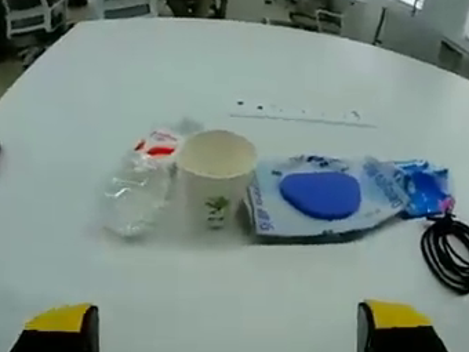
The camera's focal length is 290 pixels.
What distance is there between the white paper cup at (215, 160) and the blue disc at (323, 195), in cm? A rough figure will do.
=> 15 cm.
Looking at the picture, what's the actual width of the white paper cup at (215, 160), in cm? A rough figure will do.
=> 7 cm.
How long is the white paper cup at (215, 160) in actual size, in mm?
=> 95 mm.
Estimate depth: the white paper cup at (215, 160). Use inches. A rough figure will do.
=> 11 in.
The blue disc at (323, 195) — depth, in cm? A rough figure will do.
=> 34 cm.
